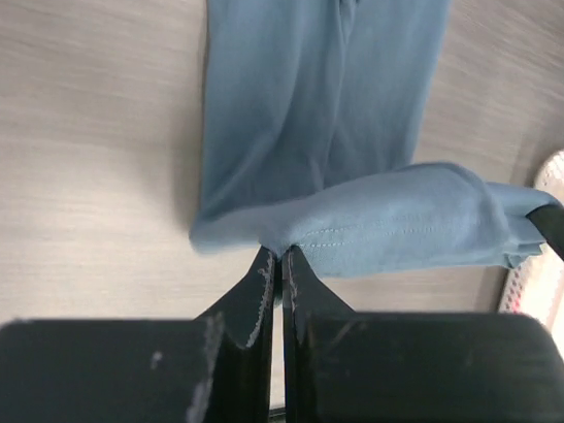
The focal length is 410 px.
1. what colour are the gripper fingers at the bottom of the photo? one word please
black
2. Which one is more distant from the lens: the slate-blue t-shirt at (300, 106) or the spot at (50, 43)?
slate-blue t-shirt at (300, 106)
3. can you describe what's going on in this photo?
a piece of blue-grey fabric, possibly a garment, is laid out on a light wood-look surface. black gripper fingers at the bottom are over part of it, and another dark tip at the right seems to be holding one end. a pale object with reddish marks is partly visible at the right edge.
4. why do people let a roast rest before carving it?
so it keeps more of its juices
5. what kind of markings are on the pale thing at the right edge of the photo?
rows of small reddish marks
